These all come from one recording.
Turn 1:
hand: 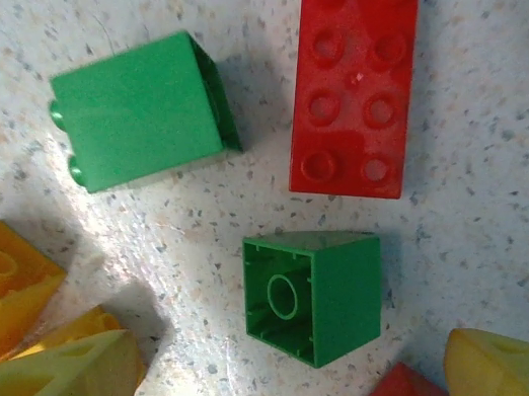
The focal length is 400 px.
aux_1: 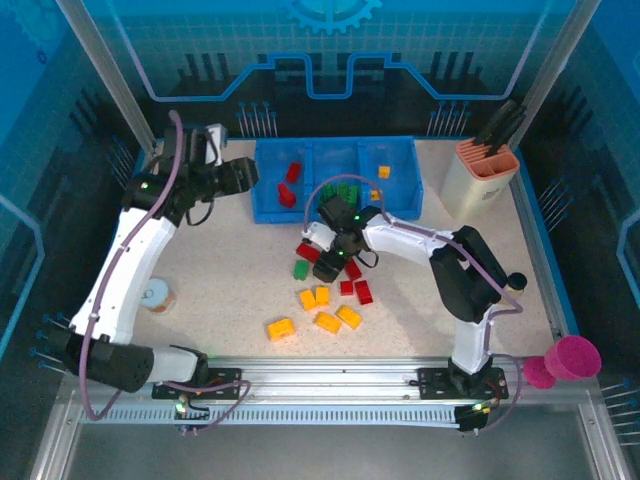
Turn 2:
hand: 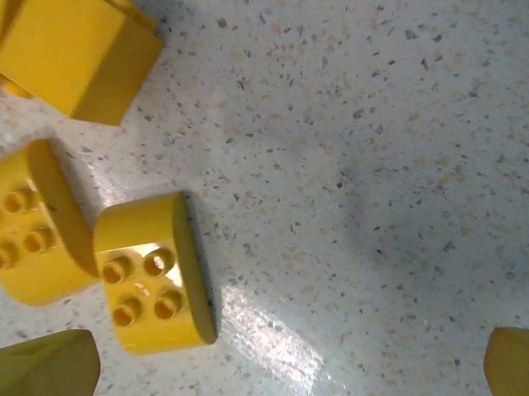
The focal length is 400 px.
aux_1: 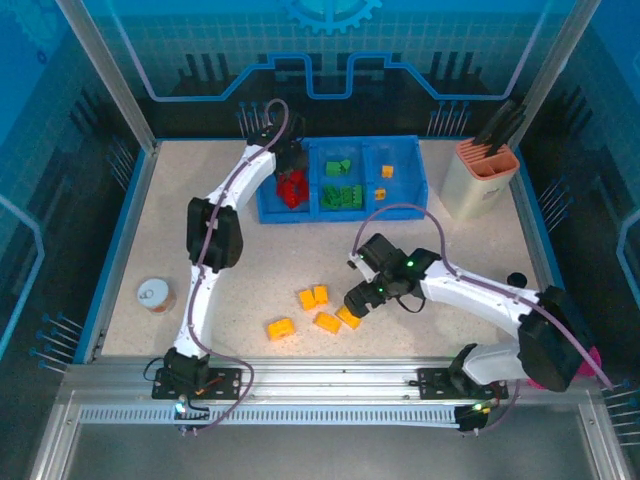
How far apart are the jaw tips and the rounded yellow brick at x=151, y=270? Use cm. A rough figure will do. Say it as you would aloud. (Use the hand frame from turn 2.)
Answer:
seven centimetres
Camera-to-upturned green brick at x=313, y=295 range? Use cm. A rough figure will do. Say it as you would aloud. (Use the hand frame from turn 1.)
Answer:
ten centimetres
